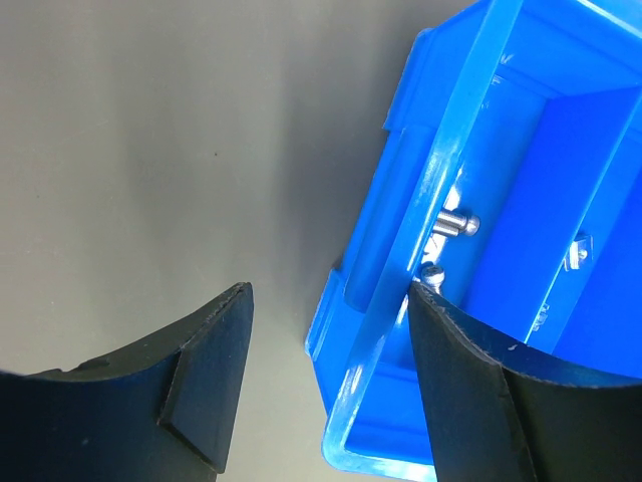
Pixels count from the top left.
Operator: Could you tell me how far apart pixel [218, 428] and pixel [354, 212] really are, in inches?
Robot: roughly 5.4 inches
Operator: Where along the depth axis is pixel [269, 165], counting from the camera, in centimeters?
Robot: Pixel [269, 165] sits about 20.2 centimeters away.
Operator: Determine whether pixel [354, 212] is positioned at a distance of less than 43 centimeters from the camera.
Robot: yes
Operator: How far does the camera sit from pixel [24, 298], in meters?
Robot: Close to 0.195 meters.
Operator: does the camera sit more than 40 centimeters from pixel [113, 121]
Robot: no
